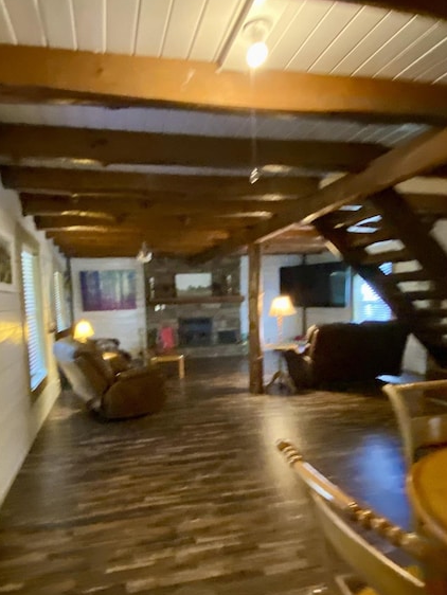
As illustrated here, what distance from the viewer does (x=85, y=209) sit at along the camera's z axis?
4236 mm

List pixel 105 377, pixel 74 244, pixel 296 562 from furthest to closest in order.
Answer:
pixel 74 244 → pixel 105 377 → pixel 296 562

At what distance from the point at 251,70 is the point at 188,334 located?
747 centimetres

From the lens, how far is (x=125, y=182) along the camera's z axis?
11.9 feet

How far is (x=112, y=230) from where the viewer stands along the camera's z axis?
18.4ft

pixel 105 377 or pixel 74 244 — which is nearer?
pixel 105 377

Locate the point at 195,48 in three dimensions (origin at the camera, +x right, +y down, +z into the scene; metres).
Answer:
(-0.14, -1.10, 1.95)

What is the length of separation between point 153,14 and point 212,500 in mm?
2619

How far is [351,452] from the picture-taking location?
11.5ft

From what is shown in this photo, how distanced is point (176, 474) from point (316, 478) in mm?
2396

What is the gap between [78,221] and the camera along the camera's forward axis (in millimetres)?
5118

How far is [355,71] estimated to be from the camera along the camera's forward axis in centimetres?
229

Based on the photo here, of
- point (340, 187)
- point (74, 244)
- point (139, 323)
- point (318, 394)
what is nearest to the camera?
point (340, 187)

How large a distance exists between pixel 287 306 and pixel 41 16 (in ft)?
18.3

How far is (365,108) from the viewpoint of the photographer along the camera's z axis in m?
2.33

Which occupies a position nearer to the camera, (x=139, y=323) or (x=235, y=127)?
(x=235, y=127)

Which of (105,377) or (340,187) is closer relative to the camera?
(340,187)

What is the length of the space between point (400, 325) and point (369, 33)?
4767 millimetres

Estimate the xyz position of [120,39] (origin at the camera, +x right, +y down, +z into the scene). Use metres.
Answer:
(-0.45, -1.08, 1.83)

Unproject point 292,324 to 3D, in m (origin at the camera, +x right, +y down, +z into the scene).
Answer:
(1.62, 0.70, 10.10)

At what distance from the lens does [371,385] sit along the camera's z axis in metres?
6.04

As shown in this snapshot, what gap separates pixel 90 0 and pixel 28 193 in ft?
9.70

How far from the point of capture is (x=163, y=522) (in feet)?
7.64
